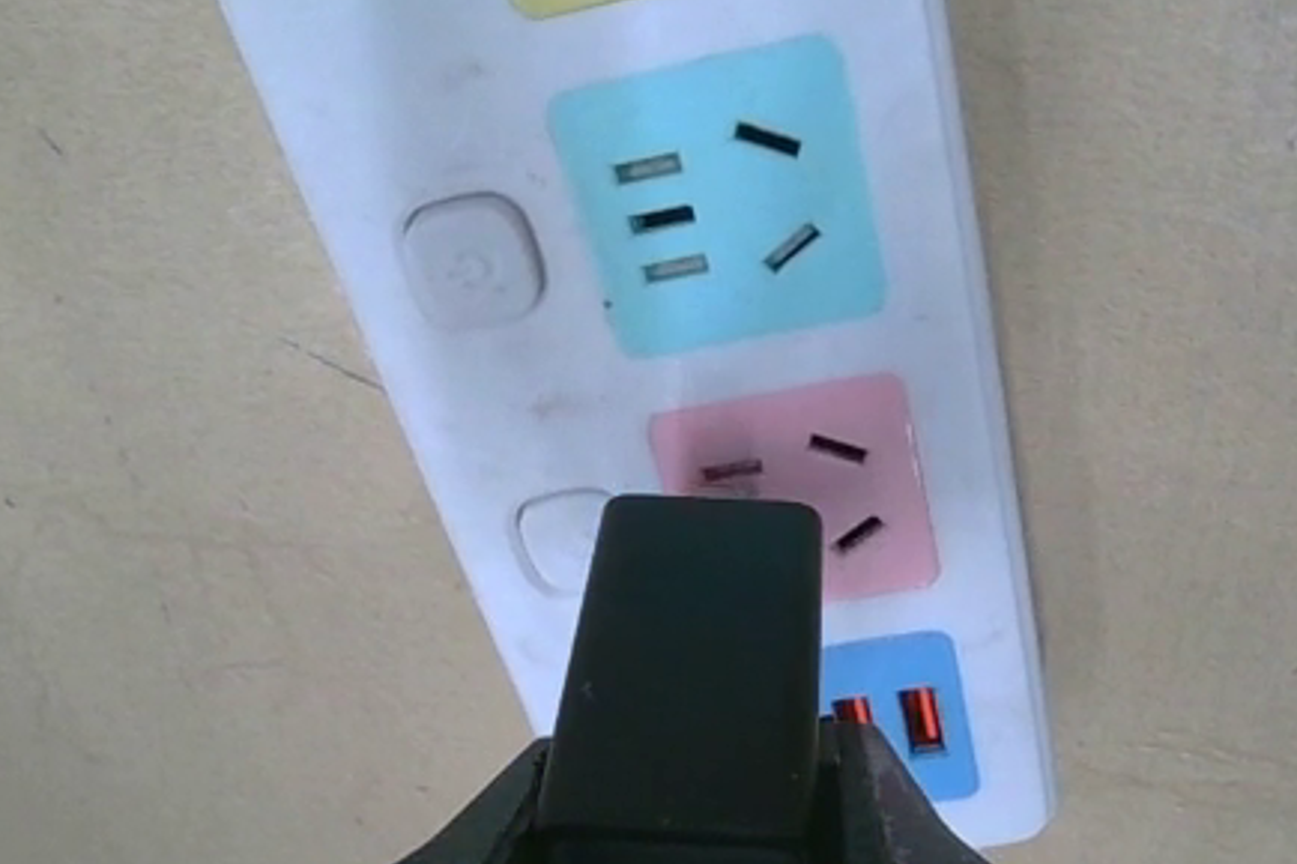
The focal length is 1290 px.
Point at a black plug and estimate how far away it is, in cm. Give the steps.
Pixel: (682, 751)
Endpoints: (543, 770), (818, 781)
Size in pixels = sqrt((818 - 543)^2 + (781 - 770)^2) = 275 px
Actual size ≈ 2.5 cm
Depth = focal length * actual size / size in pixels = 1290 * 2.5 / 275 = 11.7 cm
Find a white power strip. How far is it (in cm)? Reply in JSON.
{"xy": [587, 4], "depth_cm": 13.8}
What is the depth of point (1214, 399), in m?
0.20
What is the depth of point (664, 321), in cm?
15.9
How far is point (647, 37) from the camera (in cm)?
14.0
